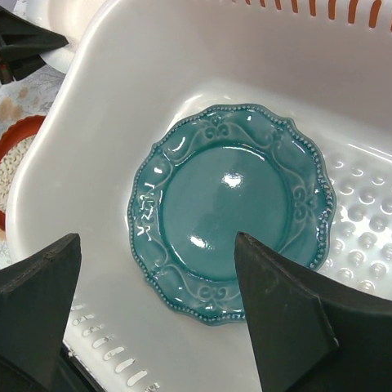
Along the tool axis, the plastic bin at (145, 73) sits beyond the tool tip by 22 centimetres.
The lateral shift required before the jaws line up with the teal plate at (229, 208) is 7 centimetres to the right.
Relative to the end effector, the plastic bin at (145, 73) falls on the left.
